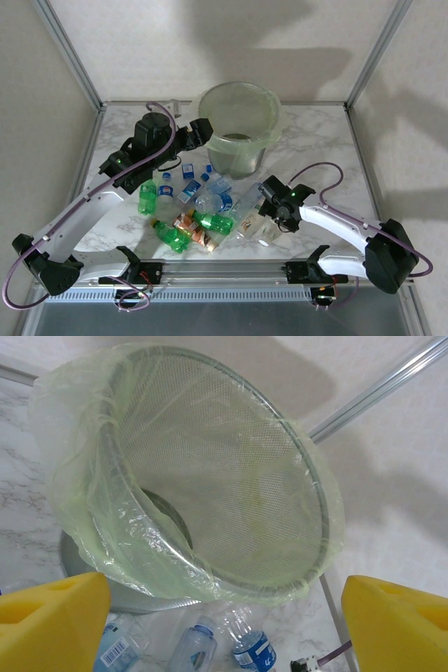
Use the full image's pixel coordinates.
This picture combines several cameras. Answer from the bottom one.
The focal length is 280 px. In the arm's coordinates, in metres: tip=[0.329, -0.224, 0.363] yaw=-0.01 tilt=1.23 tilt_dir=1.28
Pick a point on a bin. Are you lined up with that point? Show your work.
Bin: at (210, 462)
Spot straight below the gripper: (44, 659)
Error right in the picture ≈ 0.111 m
Error up in the picture ≈ 0.266 m
Picture right, in the arm's axes = (cos(yaw), sin(yaw)) = (cos(-0.01), sin(-0.01)) = (1.000, -0.010)
Picture up, in the arm's axes = (-sin(yaw), cos(yaw)) = (0.010, 1.000)
Move = error right × picture right + error up × picture up = 0.111 × (1.000, -0.010) + 0.266 × (0.010, 1.000) = (0.114, 0.265) m
Goal = tip + move = (0.329, -0.224) + (0.114, 0.265) = (0.443, 0.041) m
Distance to move = √(0.114² + 0.265²) = 0.288 m
Lined up (within 0.02 m)? 0.288 ≥ 0.02, so no
